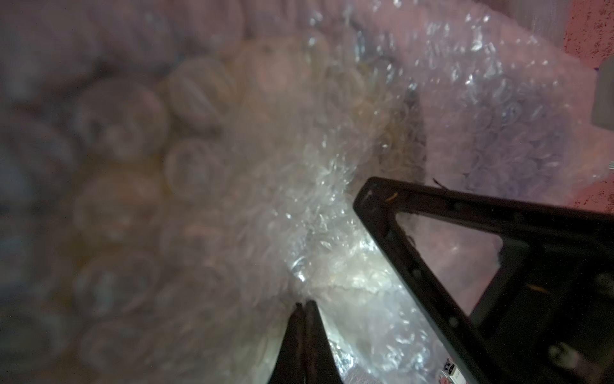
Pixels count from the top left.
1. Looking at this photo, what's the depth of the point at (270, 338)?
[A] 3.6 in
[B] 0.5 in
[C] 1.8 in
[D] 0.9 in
A
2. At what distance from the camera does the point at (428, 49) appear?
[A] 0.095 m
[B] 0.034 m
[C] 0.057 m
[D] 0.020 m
A
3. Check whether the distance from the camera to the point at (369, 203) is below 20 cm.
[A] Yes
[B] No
A
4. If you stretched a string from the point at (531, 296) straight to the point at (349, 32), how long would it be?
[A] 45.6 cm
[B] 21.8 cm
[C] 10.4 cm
C
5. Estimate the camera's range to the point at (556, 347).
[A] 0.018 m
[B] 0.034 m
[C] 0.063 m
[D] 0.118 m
C
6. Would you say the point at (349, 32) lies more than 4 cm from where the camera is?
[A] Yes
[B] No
A
